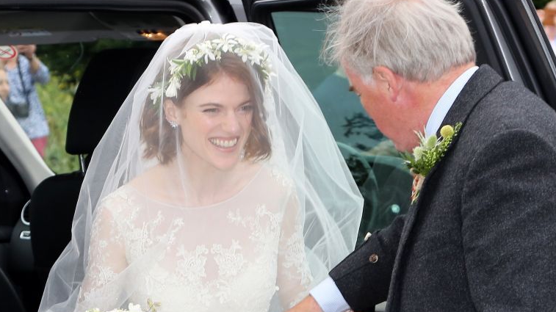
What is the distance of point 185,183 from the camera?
8.46 feet

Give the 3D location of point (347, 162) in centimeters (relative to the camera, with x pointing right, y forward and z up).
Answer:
(21, 280, -2)

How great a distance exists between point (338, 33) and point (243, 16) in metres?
0.83

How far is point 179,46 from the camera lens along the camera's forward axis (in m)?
2.54

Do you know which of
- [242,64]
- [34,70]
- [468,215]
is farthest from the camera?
[34,70]

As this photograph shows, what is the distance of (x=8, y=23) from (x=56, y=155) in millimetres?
5017

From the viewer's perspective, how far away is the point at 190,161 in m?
2.58

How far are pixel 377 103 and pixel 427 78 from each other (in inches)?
5.1

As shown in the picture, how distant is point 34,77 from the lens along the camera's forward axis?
20.4ft

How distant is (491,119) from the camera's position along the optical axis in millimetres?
1766

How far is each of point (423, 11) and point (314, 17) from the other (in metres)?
0.86

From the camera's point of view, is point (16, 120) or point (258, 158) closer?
point (258, 158)

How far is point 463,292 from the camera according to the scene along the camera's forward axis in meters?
1.78

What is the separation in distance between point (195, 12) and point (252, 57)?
0.35 m

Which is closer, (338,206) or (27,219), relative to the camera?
(338,206)

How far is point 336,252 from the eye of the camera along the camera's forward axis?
8.54ft

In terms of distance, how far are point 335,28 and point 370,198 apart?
31.8 inches

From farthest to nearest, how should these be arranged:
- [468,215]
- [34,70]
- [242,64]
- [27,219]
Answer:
1. [34,70]
2. [27,219]
3. [242,64]
4. [468,215]

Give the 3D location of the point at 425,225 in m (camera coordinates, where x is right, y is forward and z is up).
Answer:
(0.29, 1.82, -0.14)

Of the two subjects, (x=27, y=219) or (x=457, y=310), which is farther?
(x=27, y=219)

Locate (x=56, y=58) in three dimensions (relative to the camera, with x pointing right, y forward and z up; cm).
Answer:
(-141, 595, 62)

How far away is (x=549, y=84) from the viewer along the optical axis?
2.22 metres

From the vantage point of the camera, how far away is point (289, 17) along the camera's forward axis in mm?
2731
